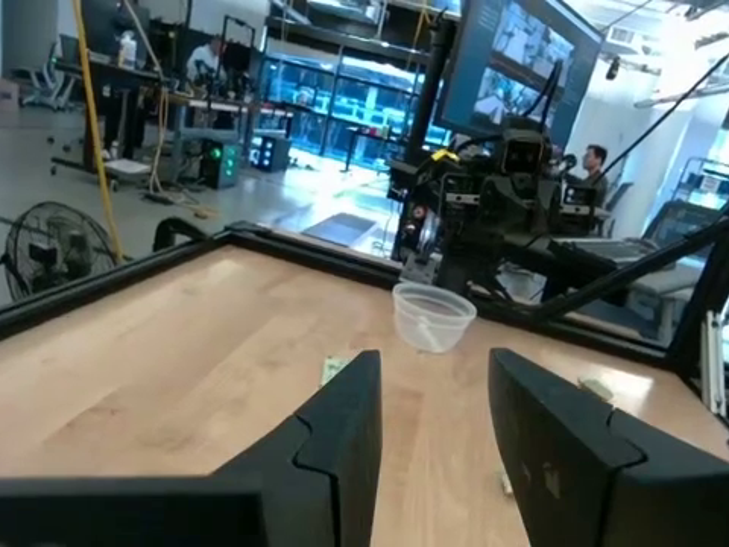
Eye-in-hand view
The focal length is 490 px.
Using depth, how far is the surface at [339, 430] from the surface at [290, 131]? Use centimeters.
Estimated: 502.8 centimeters.
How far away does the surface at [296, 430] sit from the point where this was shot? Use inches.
It's about 2.7 inches away.
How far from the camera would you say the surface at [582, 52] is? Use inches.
56.9 inches or so.
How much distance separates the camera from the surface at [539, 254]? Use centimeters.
106.2 centimeters, roughly.
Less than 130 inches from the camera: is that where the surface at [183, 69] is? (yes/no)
No.
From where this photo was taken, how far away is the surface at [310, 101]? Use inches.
Approximately 186.7 inches.
